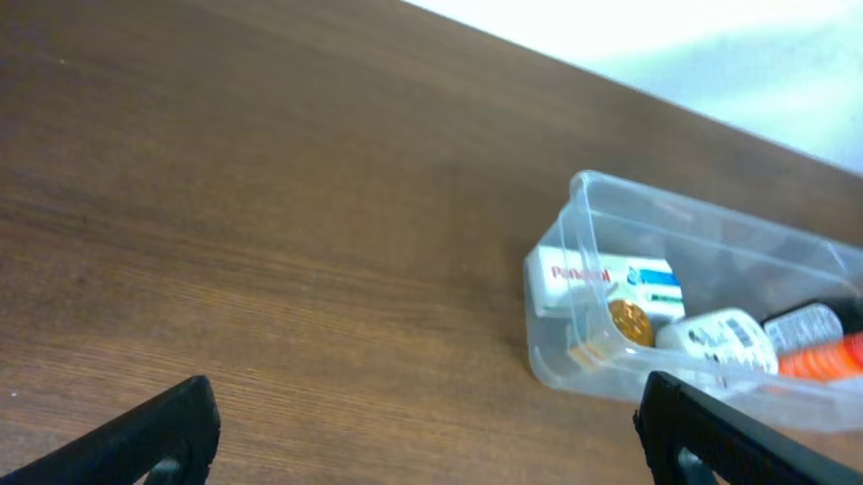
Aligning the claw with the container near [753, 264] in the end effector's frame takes 0.275 meters right and 0.108 meters down.
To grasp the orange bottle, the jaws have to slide right.
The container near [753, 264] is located 0.391 meters from the end effector's fingertips.
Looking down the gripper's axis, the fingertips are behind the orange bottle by 0.189 meters.
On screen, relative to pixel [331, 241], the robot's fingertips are lower.
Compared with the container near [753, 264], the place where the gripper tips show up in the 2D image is lower.
